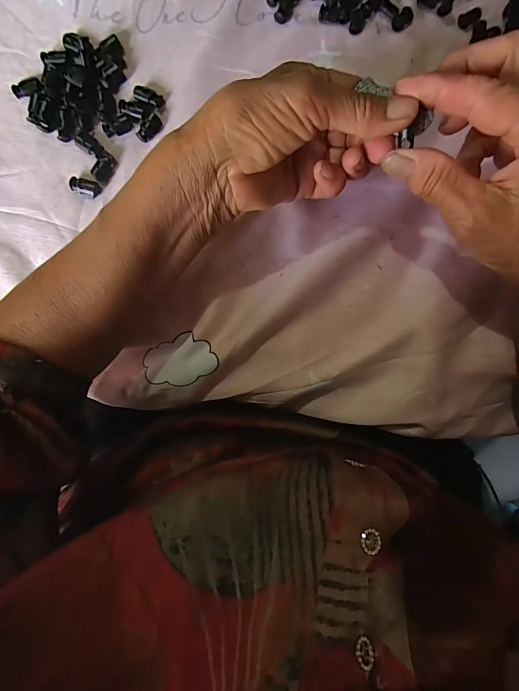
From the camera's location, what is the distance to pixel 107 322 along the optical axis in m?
0.224

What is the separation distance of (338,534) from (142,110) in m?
0.309

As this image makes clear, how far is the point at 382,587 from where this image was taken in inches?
6.77

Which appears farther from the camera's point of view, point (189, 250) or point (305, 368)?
point (305, 368)

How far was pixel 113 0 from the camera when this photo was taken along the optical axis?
0.874 ft

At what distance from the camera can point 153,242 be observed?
20.7 cm

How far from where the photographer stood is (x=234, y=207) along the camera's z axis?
0.696 ft

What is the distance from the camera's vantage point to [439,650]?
164 mm

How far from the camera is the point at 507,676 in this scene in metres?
0.156

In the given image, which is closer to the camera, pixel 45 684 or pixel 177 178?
pixel 45 684

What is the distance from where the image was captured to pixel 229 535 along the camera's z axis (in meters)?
0.159

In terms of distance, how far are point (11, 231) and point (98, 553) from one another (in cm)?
25.2

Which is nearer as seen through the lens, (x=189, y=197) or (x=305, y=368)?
(x=189, y=197)

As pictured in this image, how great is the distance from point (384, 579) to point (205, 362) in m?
0.171

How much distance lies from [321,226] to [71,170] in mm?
196

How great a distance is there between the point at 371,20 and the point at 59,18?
9.24 inches

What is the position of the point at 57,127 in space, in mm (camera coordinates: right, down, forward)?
(-154, -166, 269)

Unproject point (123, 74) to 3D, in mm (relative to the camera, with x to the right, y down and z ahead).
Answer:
(-103, -206, 268)

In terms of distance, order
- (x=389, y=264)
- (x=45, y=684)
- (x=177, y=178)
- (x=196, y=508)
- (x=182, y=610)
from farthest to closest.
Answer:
(x=389, y=264), (x=177, y=178), (x=196, y=508), (x=182, y=610), (x=45, y=684)

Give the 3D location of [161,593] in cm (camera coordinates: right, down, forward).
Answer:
(-3.9, 9.9, 14.1)

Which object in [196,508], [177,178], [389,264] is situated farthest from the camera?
[389,264]

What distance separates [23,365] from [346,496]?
19.2 cm

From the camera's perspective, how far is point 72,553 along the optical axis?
14.3 centimetres
